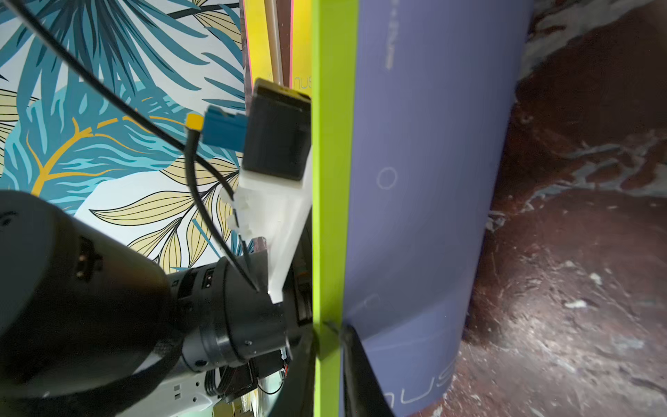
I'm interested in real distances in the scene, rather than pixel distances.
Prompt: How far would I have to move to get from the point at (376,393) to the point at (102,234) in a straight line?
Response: 10.9 centimeters

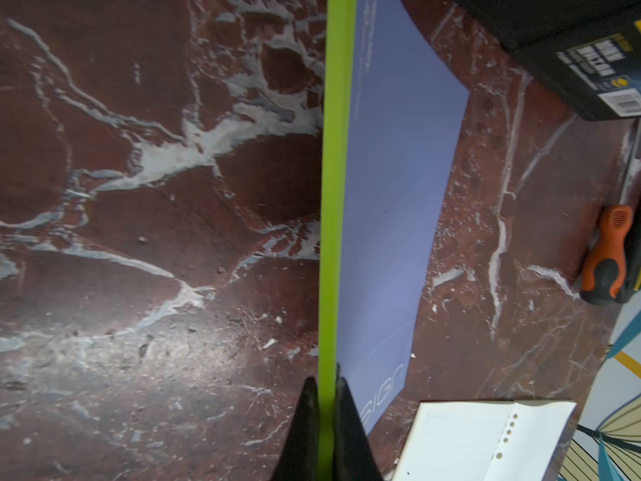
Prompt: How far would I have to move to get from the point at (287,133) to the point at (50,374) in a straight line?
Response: 15.7 centimeters

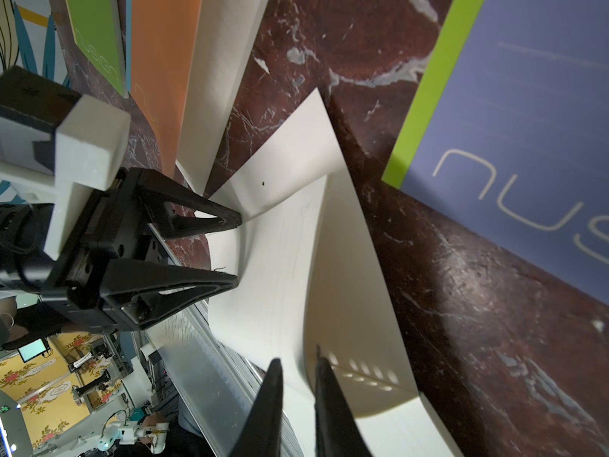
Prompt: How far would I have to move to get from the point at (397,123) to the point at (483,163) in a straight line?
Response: 3.9 centimeters

